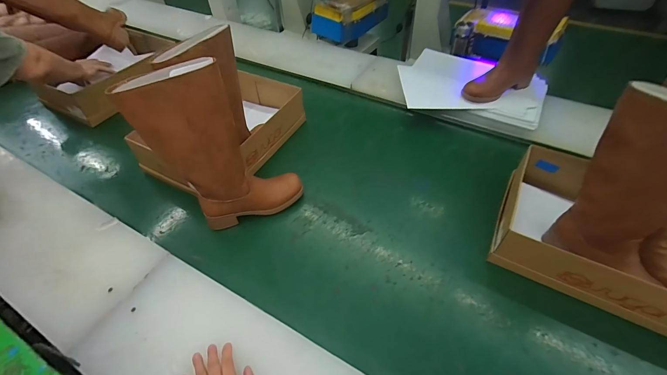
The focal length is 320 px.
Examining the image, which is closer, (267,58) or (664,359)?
(664,359)

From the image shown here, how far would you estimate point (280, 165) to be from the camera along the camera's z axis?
102.6cm

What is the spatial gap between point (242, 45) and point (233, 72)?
0.811m

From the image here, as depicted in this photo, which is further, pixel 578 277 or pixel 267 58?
pixel 267 58

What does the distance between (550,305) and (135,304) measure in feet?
2.884

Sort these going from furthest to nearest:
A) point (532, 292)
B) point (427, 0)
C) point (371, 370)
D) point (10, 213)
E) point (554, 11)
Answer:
point (427, 0)
point (554, 11)
point (10, 213)
point (532, 292)
point (371, 370)

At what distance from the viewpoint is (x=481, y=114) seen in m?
1.049

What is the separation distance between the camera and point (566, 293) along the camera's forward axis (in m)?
0.668

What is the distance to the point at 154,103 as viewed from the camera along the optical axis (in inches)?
22.74

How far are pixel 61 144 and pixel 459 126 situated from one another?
4.455 feet

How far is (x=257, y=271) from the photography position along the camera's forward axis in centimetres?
73.6

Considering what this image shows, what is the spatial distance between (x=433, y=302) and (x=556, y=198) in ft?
1.429

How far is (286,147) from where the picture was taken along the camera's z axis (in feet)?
3.486

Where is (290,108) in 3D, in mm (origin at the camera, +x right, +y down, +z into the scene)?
(-137, -253, 1013)

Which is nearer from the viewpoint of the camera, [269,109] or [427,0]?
[269,109]

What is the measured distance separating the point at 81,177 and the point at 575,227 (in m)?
1.335

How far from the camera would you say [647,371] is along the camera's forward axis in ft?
1.907

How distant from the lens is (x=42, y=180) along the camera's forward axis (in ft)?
2.754

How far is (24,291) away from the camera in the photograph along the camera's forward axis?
664mm

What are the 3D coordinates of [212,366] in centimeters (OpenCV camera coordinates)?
(-21.0, 30.8, 54.4)

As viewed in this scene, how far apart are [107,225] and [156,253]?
0.166 m

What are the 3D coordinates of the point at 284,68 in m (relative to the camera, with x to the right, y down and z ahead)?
(-0.219, -0.528, 1.396)

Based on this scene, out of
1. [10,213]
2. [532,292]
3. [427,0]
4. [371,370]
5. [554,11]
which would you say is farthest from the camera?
[427,0]
